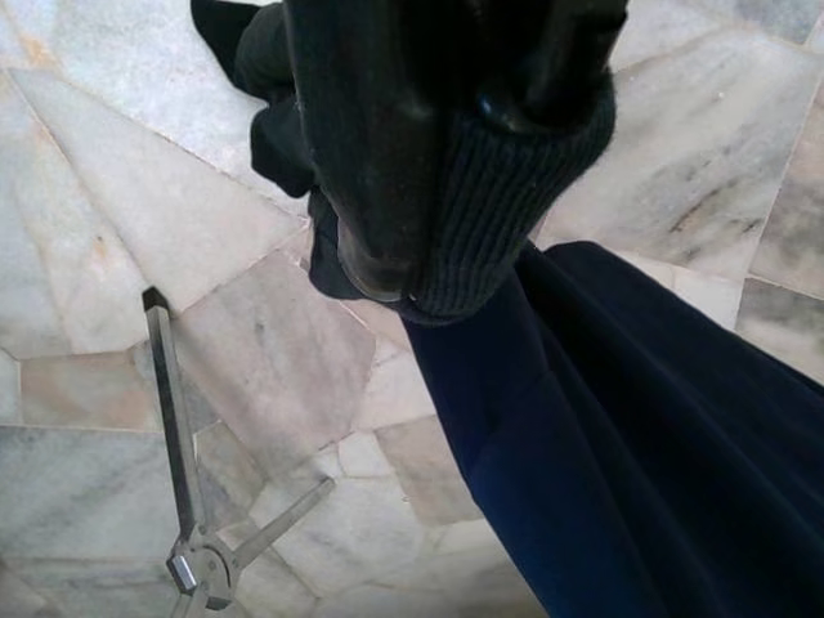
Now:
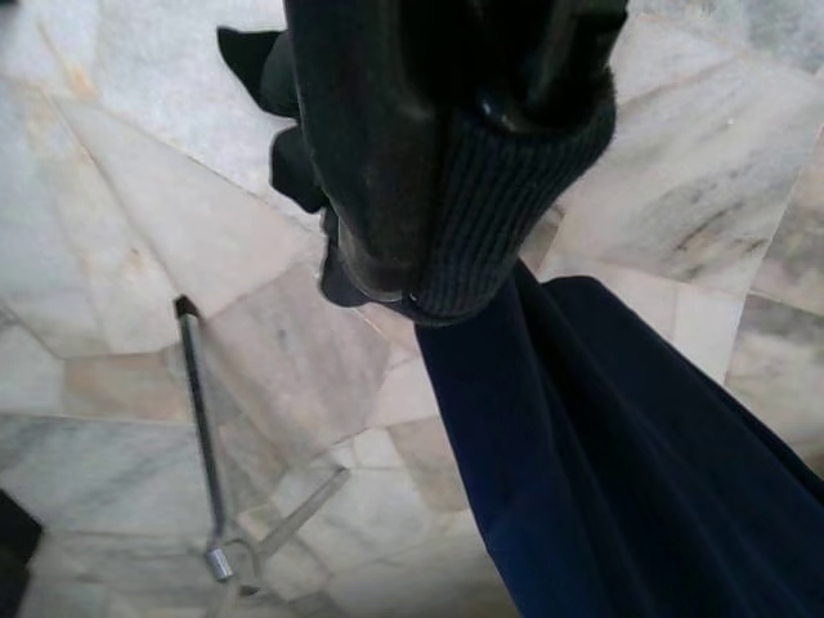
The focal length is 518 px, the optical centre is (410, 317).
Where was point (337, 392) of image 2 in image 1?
[320, 392]
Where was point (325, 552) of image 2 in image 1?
[309, 574]
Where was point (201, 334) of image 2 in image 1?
[172, 329]
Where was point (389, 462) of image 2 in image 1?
[377, 470]
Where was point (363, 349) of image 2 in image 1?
[347, 344]
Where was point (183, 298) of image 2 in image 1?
[152, 289]
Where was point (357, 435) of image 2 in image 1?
[342, 440]
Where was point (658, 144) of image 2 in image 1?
[649, 119]
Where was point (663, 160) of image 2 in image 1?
[654, 135]
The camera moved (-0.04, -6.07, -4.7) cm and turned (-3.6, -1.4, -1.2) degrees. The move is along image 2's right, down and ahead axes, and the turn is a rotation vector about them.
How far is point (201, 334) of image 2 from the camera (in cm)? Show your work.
Match in image 1: (172, 329)
Lens distortion: small
Without the rotation = (172, 329) rotated by (3.6, 1.4, 1.2) degrees = (187, 292)
Parallax in y = 292 - 334 = -42 px
Pixels from centre = 292 - 317 = -25 px
Depth = (focal length * move down - pixels from centre * move ahead) / parallax = (518 * (-6.07) - (-25) * (-4.7)) / (-42) = (-3144.26 - 117.5) / (-42) = -3261.76 / (-42) = 77.7 cm
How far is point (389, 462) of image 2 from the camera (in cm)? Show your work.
Match in image 1: (377, 470)
Lens distortion: small
Without the rotation = (377, 470) rotated by (3.6, 1.4, 1.2) degrees = (387, 434)
Parallax in y = 434 - 462 = -28 px
Pixels from centre = 434 - 317 = 117 px
Depth = (focal length * move down - pixels from centre * move ahead) / parallax = (518 * (-6.07) - 117 * (-4.7)) / (-28) = (-3144.26 - (-549.9)) / (-28) = -2594.36 / (-28) = 92.7 cm
